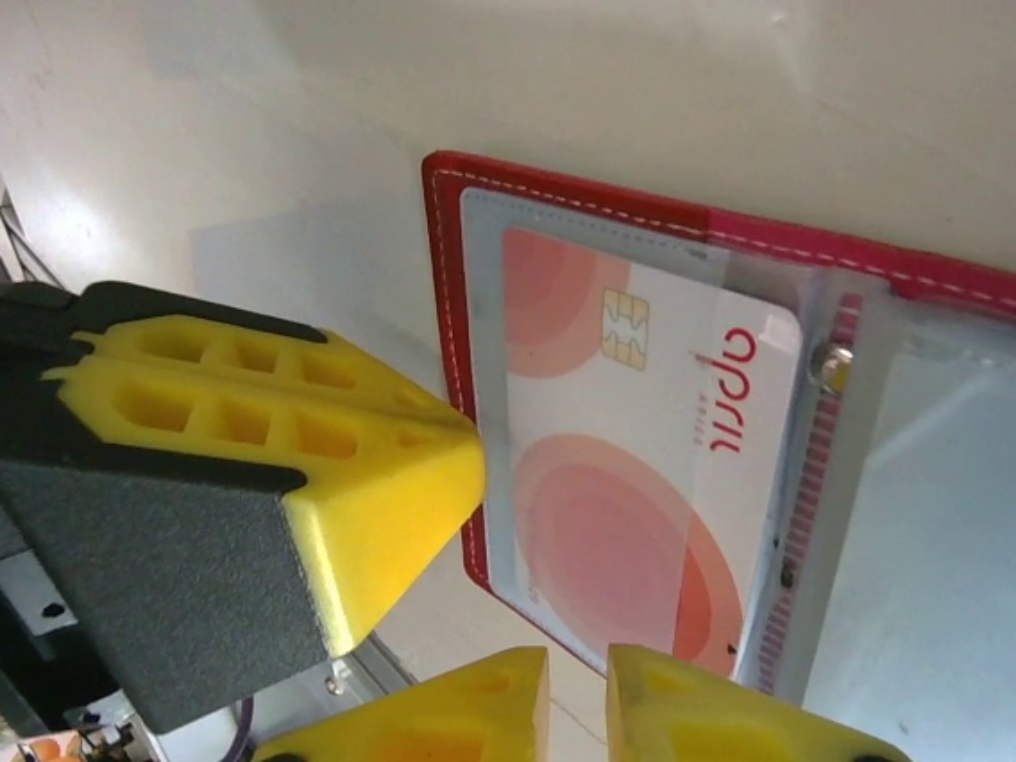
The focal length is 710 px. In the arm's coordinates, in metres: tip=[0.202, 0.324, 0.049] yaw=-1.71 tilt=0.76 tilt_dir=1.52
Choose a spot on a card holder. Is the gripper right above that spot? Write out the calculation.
Card holder: pixel (864, 303)
Spot straight below the gripper: (704, 573)
Gap right in the image ~ 0.015 m
Gap up in the image ~ 0.049 m
Image right, in the arm's axes = (cos(yaw), sin(yaw)) = (cos(-1.71), sin(-1.71)) = (-0.139, -0.990)
Image up, in the arm's axes = (-sin(yaw), cos(yaw)) = (0.990, -0.139)
Move = gap right * image right + gap up * image up = 0.015 * (-0.139, -0.990) + 0.049 * (0.990, -0.139) = (0.046, -0.022) m
Goal = tip + move = (0.202, 0.324) + (0.046, -0.022) = (0.248, 0.302) m
Distance to move = sqrt(0.046**2 + (-0.022)**2) = 0.051 m
Lined up (within 0.02 m)? 0.051 >= 0.02, so no
